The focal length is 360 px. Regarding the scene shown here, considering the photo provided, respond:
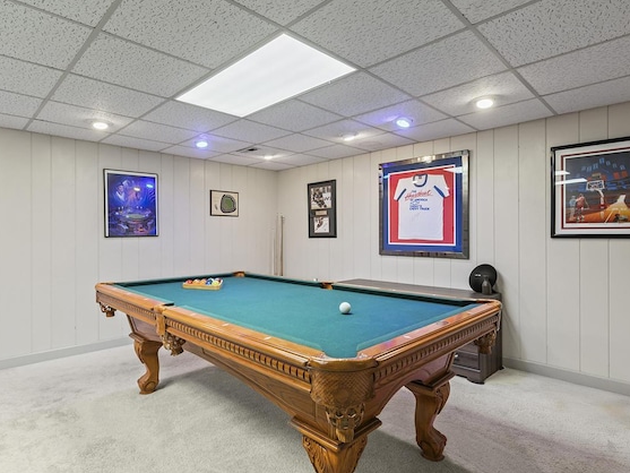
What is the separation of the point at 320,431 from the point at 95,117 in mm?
3228

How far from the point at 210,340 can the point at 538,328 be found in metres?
3.07

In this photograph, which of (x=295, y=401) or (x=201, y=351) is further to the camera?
(x=201, y=351)

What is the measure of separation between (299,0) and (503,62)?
1350mm

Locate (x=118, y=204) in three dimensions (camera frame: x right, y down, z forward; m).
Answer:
(-2.33, -0.38, 4.25)

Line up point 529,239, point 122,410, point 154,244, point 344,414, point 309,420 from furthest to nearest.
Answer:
point 154,244 → point 529,239 → point 122,410 → point 309,420 → point 344,414

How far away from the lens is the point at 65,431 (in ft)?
7.61

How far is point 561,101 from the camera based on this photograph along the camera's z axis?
286 centimetres

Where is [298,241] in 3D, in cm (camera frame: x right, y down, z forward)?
(-27, 8, 565)

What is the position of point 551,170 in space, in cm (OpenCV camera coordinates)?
(210, -59, 327)

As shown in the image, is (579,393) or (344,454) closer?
(344,454)

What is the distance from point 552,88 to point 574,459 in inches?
93.9

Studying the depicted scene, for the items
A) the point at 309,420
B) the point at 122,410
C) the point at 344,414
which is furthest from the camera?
the point at 122,410

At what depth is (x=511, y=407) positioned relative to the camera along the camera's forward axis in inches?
106

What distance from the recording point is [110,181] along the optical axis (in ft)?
13.8

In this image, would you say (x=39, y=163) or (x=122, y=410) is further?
(x=39, y=163)

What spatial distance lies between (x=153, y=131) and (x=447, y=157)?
10.1 feet

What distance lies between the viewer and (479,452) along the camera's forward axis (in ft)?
7.04

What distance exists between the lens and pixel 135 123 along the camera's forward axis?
340 cm

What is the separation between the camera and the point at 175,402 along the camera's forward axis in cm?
276

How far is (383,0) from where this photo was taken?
1.63m

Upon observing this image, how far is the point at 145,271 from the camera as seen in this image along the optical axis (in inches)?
176

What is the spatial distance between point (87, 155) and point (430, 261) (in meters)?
4.03
